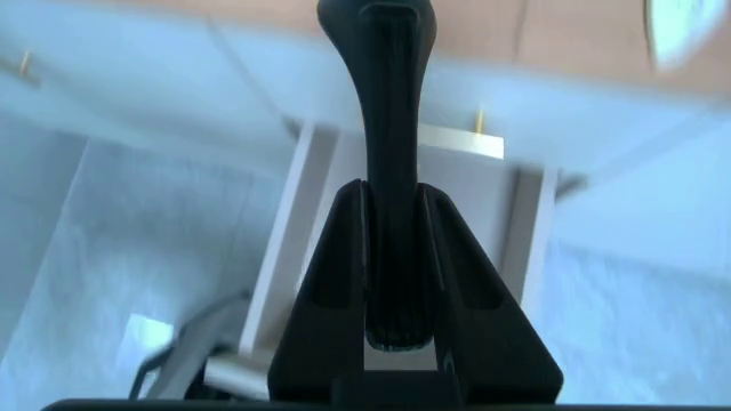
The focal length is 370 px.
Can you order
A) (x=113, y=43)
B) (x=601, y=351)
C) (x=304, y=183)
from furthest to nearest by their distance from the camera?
(x=601, y=351)
(x=304, y=183)
(x=113, y=43)

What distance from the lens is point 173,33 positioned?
13.41 inches

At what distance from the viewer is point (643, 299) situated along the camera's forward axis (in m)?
0.919

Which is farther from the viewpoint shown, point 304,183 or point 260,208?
point 260,208

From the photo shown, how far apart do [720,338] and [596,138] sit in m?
0.875

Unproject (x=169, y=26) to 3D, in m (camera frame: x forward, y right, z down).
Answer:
(0.328, -0.172, -0.155)

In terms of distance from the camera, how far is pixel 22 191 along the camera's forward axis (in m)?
1.007

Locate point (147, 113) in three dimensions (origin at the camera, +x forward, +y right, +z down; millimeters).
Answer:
(641, -373, -153)

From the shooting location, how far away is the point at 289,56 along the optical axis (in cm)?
34.2

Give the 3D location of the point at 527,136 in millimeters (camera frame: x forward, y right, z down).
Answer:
(423, 186, -75)

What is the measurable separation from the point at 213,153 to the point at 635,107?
2.586 feet

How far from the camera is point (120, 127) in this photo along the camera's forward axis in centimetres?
80.9

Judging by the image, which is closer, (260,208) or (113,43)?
(113,43)

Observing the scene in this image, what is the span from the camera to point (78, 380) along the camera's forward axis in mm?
1068

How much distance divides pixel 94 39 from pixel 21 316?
3.794 feet

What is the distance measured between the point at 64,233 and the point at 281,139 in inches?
38.51

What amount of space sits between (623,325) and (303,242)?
0.838m

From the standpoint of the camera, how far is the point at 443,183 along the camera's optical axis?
2.119ft

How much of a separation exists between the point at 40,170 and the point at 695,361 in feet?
5.828

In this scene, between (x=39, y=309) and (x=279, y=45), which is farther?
(x=39, y=309)

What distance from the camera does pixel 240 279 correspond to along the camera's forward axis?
107.5cm

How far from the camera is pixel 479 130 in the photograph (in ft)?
1.332

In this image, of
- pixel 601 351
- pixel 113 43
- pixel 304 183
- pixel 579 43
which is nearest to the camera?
pixel 579 43
